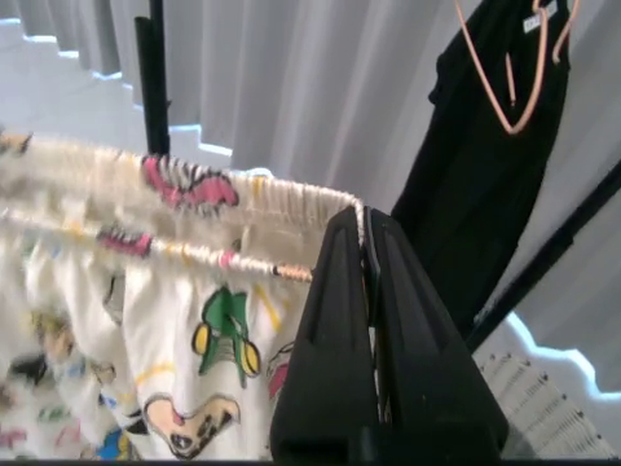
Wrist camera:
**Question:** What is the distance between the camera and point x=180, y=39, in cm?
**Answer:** Roughly 144.8 centimeters

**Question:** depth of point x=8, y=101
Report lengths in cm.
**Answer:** Roughly 157.6 centimeters

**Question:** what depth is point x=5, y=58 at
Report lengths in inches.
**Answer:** Roughly 68.4 inches

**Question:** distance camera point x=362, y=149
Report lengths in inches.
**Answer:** Roughly 50.9 inches

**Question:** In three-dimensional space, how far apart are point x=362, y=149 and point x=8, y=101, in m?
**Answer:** Roughly 1.333 meters

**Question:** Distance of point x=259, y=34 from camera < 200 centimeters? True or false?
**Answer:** True

